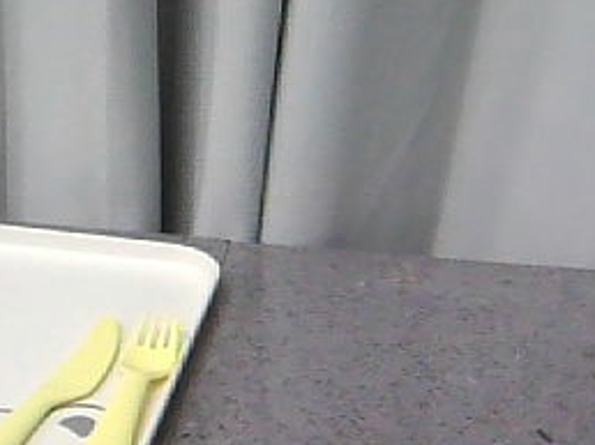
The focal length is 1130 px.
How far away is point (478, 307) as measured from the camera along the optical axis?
0.632m

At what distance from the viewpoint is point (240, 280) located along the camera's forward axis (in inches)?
25.29

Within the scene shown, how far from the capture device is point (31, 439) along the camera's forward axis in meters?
0.481

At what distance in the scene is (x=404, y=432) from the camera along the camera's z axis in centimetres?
51.2

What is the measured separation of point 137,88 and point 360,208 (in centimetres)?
15.3

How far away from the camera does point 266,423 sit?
511 millimetres

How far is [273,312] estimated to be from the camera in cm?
61.0

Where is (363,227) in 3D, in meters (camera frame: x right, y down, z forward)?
(0.041, 0.003, 0.715)

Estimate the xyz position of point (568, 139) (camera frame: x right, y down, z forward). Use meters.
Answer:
(0.163, -0.050, 0.680)

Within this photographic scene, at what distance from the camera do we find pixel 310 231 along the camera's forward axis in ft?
2.304

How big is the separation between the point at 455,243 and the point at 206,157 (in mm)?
171

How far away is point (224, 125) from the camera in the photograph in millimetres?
674

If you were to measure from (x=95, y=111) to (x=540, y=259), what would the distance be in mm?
287

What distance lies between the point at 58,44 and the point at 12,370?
0.215 metres

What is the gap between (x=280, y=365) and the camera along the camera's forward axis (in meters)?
0.559

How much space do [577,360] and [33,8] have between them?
1.187 feet

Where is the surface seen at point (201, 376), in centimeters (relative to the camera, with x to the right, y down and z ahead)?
(-4.6, 7.4, 54.5)

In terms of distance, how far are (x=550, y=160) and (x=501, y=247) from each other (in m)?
0.068
